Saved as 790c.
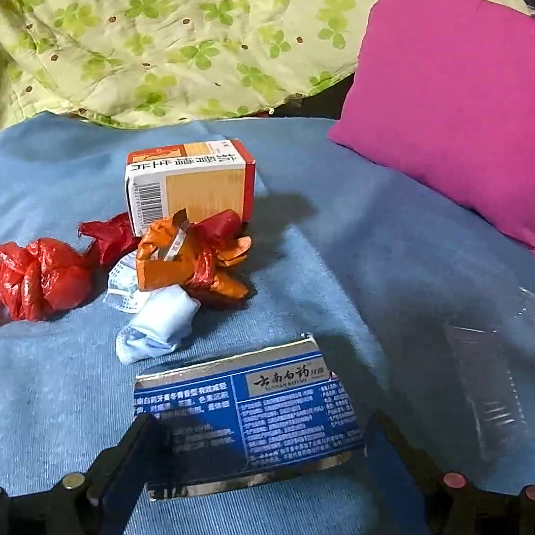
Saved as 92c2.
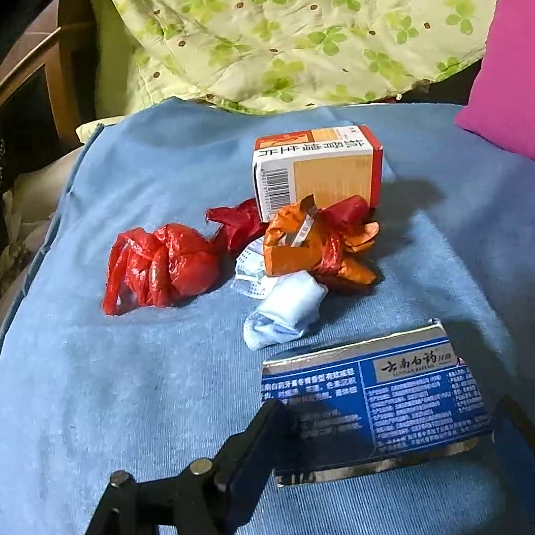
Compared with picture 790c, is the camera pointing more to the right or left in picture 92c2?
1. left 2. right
1. left

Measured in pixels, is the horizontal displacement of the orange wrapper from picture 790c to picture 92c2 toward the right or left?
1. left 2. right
2. right

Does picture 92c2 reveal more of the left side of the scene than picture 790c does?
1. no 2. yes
2. yes

